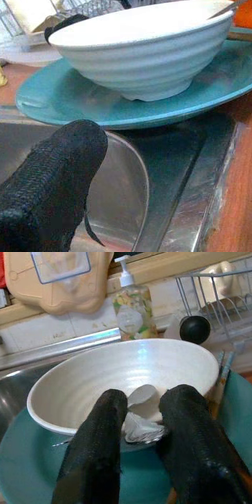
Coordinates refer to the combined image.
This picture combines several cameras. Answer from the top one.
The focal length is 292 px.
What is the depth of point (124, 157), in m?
0.228
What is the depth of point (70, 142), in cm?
7.9
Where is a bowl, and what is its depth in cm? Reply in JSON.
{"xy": [145, 47], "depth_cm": 18.7}
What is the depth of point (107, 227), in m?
0.320
